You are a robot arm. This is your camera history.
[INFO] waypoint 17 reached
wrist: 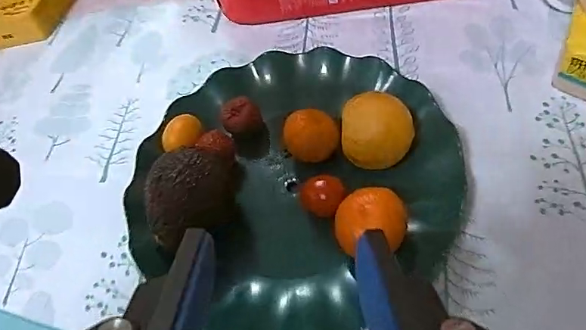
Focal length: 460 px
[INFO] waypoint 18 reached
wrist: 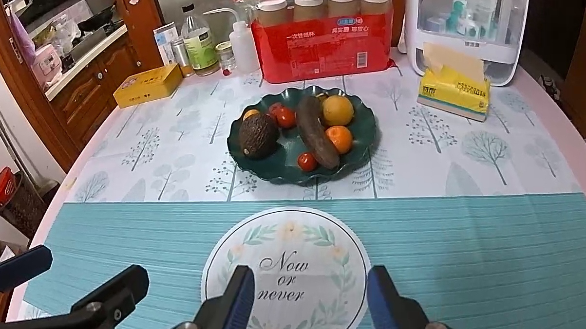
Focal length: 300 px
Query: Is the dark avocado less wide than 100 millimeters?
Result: yes
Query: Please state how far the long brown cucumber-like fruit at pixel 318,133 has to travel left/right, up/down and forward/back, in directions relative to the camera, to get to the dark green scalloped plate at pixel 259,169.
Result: 86 millimeters left, 48 millimeters down, 27 millimeters forward
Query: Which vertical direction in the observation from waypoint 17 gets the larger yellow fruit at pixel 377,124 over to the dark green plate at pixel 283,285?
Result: down
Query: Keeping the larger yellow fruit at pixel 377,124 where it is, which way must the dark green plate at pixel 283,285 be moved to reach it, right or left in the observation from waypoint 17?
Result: right
